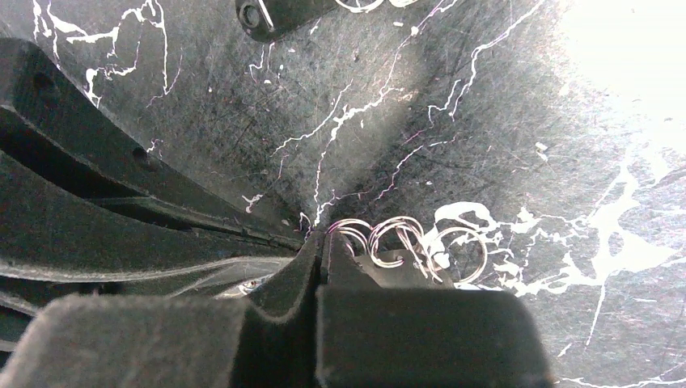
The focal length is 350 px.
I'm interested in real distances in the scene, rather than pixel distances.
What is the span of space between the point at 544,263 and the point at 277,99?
11.9 centimetres

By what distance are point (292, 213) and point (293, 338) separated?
0.119 m

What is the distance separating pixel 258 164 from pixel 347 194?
0.044 meters

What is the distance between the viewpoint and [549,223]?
122 mm

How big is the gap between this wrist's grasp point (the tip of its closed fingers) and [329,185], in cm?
2.3

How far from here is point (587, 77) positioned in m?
0.098

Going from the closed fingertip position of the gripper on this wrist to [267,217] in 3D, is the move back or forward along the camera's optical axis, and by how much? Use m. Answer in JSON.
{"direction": "forward", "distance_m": 0.023}

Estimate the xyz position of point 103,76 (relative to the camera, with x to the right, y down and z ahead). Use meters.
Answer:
(-0.117, -0.059, 0.169)

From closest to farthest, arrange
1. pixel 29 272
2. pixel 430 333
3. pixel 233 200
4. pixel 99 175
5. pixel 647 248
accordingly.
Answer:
pixel 430 333, pixel 29 272, pixel 99 175, pixel 647 248, pixel 233 200

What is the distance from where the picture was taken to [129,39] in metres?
0.152

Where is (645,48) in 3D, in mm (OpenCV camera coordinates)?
(79, -39, 90)

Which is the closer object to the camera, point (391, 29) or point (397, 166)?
point (391, 29)

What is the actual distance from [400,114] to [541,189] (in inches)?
2.13

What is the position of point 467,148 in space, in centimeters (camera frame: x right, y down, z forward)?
(4.2, -1.7, 12.0)

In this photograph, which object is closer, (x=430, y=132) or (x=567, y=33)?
(x=567, y=33)

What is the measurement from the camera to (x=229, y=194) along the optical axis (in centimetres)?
17.5

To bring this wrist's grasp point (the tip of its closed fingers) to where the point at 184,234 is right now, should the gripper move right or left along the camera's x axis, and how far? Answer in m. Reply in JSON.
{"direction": "left", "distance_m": 0.043}

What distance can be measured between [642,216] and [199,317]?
5.22 inches

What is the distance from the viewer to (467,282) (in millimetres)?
146

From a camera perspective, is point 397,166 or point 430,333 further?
point 397,166

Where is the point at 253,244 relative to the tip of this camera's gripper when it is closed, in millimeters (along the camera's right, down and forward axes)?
(-27, 1, -13)

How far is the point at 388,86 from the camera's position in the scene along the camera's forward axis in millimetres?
120

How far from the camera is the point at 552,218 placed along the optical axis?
12.0 centimetres

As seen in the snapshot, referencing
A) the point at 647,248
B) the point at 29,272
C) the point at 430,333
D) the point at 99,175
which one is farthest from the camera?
the point at 647,248

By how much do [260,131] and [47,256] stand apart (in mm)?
91

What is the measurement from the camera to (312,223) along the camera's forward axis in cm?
16.3

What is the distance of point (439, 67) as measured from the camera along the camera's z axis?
111 millimetres
